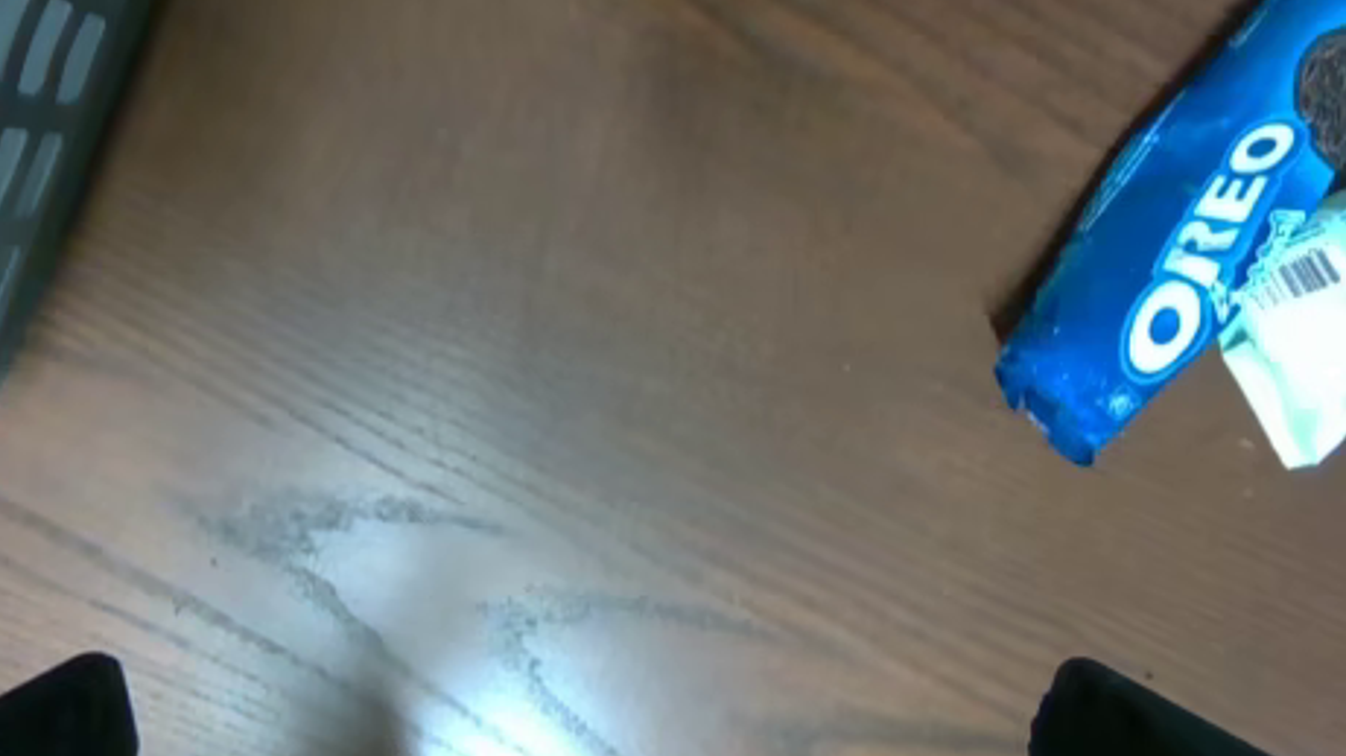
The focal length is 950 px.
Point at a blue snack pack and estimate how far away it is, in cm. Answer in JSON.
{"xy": [1216, 182], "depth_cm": 29.4}
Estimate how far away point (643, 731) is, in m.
0.352
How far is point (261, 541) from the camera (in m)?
0.345
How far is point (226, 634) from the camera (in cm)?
35.0
